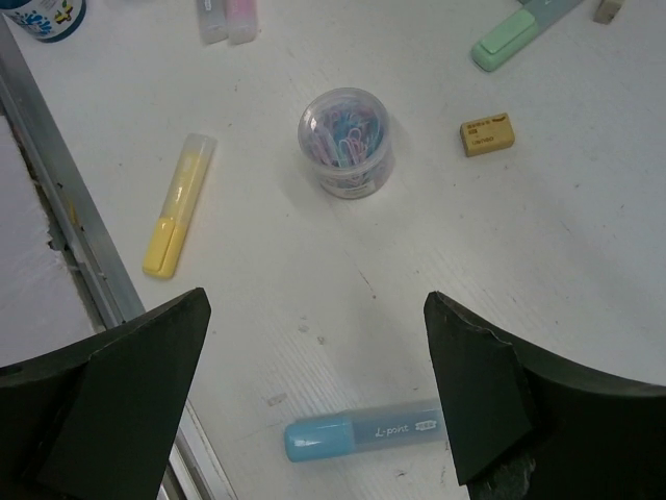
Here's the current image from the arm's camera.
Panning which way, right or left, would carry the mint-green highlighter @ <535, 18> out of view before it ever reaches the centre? Left
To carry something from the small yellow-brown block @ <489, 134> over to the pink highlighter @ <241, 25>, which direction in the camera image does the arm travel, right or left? Left
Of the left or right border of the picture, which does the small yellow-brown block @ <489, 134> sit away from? Left
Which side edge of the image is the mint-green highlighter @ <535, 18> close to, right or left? Right
